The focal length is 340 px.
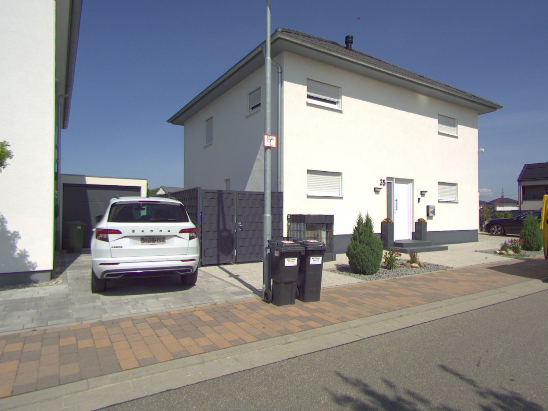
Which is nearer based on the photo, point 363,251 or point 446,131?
point 363,251

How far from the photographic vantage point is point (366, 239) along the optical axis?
25.8 ft

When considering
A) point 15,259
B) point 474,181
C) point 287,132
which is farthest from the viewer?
point 474,181

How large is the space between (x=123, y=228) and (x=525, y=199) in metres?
62.3

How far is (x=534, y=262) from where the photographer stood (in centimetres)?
951

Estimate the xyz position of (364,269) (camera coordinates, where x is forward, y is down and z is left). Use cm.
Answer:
(786, 142, -210)

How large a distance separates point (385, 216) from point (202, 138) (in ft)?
27.0

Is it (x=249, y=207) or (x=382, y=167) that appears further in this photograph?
(x=382, y=167)

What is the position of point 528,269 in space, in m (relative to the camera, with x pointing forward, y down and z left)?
(8.40, 1.51, -6.22)

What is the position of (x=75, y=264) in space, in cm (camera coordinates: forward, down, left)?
(785, 135, 470)

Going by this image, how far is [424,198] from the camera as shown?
43.8ft

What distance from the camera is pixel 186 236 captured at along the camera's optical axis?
18.4ft

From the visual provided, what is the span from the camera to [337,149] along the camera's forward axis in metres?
10.8

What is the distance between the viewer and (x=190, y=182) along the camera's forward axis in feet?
52.3

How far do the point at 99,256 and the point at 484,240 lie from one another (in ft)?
49.3

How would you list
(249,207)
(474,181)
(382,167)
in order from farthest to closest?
1. (474,181)
2. (382,167)
3. (249,207)

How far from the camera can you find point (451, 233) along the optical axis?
1438cm

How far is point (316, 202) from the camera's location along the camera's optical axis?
33.8 ft

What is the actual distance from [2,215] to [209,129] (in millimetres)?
9291

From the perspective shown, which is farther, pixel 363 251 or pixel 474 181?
pixel 474 181

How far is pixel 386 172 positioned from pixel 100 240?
9.83 meters

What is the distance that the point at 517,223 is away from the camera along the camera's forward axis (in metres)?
13.0

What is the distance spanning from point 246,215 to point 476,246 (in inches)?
352
